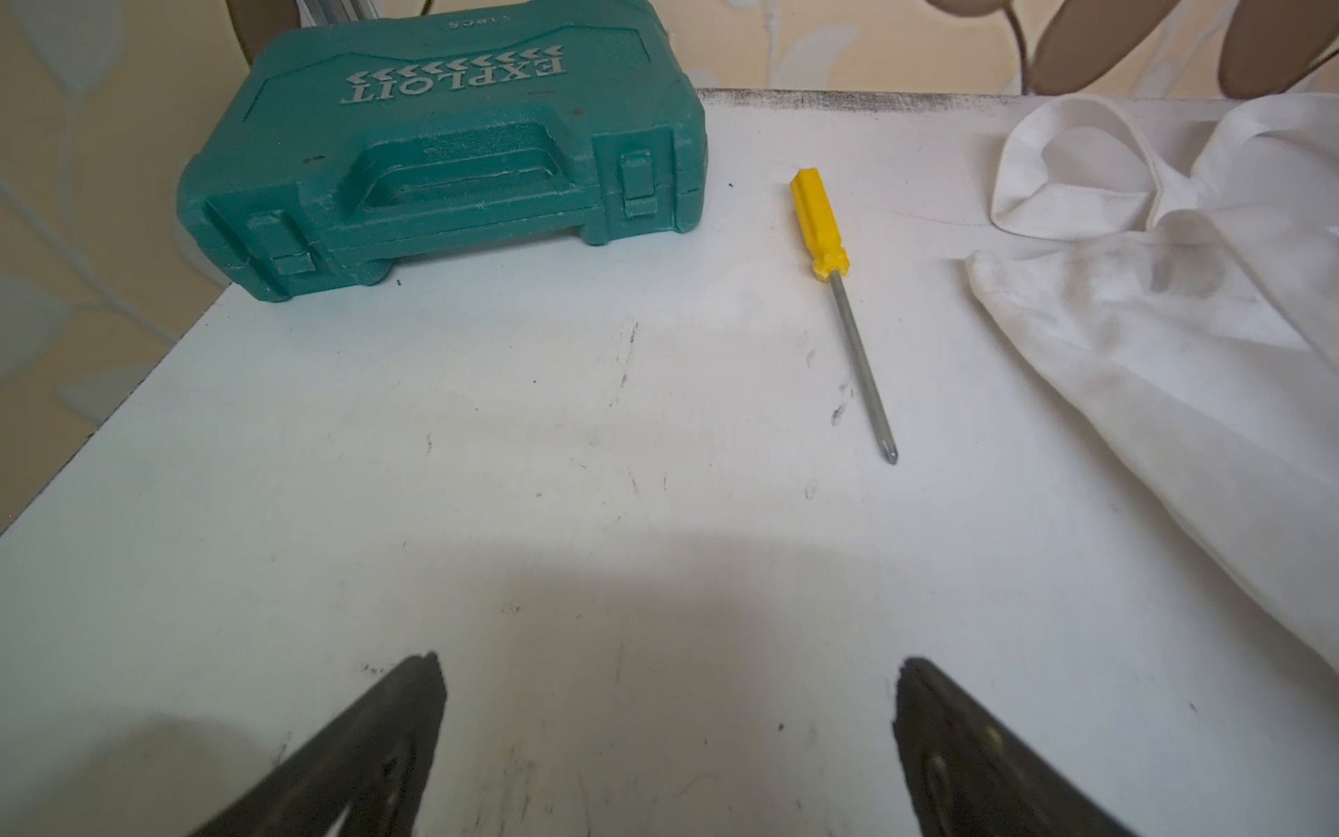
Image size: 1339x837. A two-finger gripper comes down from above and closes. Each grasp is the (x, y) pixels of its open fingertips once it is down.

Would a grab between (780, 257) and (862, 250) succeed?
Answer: Yes

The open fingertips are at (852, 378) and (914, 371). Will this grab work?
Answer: No

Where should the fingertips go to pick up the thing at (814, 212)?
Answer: [[809, 302], [865, 296]]

